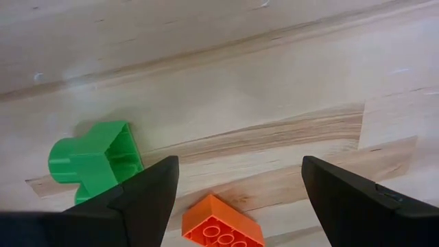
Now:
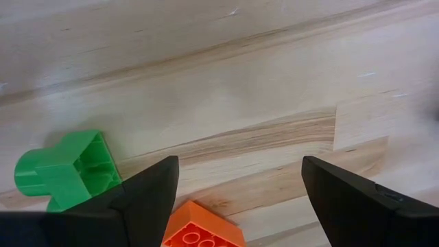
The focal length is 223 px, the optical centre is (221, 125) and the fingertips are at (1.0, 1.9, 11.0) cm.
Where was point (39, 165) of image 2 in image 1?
[70, 154]
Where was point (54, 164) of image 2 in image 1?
[86, 153]
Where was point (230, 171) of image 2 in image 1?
[251, 167]
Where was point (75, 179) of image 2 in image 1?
[105, 168]
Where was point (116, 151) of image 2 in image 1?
[141, 143]
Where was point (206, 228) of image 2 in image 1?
[226, 223]
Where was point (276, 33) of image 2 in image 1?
[310, 26]
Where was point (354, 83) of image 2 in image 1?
[385, 79]
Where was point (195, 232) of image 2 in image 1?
[215, 226]
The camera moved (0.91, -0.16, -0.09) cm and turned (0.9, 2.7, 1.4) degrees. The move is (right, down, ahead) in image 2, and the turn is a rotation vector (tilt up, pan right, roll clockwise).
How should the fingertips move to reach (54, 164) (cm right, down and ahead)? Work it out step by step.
In image 1: (86, 153)
Lens distortion: small
With the camera's turn undone = (86, 153) rotated by (-0.9, -2.7, -1.4) degrees = (72, 161)
Parallax in x = 72 - 54 = 18 px
Pixels from centre = 72 - 221 = -149 px
Depth = (focal length * move right - pixels from centre * move ahead) / parallax = (223 * 0.91 - (-149) * (-0.09)) / 18 = (202.93 - 13.41) / 18 = 189.52 / 18 = 10.5 cm
Right of the camera ≈ -8.0 cm
Down from the camera ≈ 1.9 cm
From the fingertips = (right, down, depth) - fingertips = (-8.0, 1.9, 10.5) - (1.0, 1.9, 11.0) = (-9.0, 0.0, -0.5) cm
Would closing now pinch that exact spot? no
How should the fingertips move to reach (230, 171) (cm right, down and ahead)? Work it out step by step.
In image 1: (251, 167)
Lens distortion: small, but there's too little parallax to triangulate reliably
Estimated depth ≈ 16.6 cm
Right of the camera = (x - centre x) * depth / focal length = (230 - 221) * 16.6 / 223 = 0.7 cm
Down from the camera = (y - centre y) * depth / focal length = (171 - 125) * 16.6 / 223 = 3.4 cm
From the fingertips = (right, down, depth) - fingertips = (0.7, 3.4, 16.6) - (1.0, 1.9, 11.0) = (-0.3, 1.5, 5.6) cm
Would closing now pinch that exact spot? no
